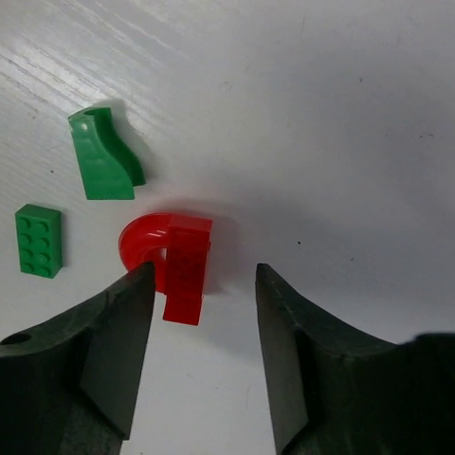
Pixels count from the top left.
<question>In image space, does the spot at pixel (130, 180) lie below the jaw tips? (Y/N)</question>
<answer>N.</answer>
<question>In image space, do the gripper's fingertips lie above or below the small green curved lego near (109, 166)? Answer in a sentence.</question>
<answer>The gripper's fingertips appear below the small green curved lego near (109, 166) in the picture.</answer>
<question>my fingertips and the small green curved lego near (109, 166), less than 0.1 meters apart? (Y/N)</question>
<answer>Y</answer>
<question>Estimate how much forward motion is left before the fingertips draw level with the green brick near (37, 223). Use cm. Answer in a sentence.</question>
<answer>Only counting the approach direction, the green brick near (37, 223) is forward of the fingertip plane by 2.0 centimeters.</answer>
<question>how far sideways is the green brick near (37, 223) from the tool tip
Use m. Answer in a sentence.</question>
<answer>Measured sideways from the fingers, the position of the green brick near (37, 223) is 0.071 meters left.</answer>
